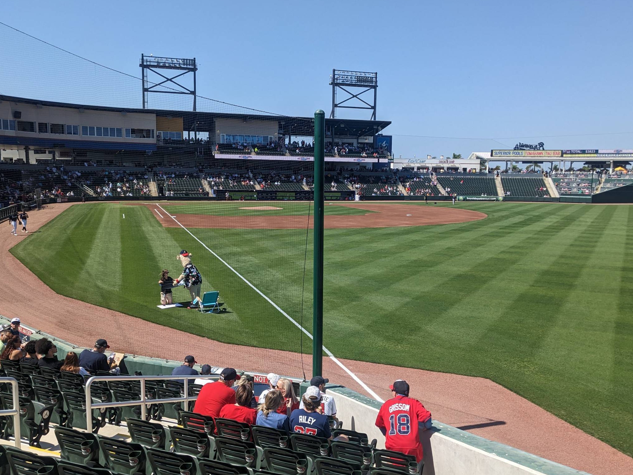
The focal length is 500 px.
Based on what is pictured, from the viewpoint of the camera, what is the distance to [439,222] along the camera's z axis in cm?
4072

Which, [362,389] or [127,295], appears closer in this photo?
[362,389]

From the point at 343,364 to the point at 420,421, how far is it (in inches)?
240

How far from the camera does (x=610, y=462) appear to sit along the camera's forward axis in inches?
294

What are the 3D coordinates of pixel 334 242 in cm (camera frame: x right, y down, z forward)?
(104, 32, 2936)

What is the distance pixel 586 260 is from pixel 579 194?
5032 centimetres

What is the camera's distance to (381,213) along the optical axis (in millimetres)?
48946

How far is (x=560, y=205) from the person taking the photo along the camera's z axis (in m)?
61.2

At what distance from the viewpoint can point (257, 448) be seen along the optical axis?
5.09 metres

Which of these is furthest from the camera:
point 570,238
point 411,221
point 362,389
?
point 411,221

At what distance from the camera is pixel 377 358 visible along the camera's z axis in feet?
39.3

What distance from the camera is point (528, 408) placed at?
939 centimetres

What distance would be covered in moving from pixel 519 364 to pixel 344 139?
69.7m

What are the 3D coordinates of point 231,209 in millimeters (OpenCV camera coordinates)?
(-7911, -2571, 46970)

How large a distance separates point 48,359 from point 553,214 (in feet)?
155

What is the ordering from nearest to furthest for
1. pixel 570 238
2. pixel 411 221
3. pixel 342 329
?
pixel 342 329
pixel 570 238
pixel 411 221

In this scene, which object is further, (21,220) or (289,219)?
(289,219)

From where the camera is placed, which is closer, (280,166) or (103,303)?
(103,303)

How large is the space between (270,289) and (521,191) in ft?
210

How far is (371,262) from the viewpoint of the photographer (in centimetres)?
2310

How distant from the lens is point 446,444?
5.51 metres

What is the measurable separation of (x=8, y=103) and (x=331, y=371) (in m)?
51.9

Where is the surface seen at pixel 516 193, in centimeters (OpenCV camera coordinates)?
(2957, -647, 7314)
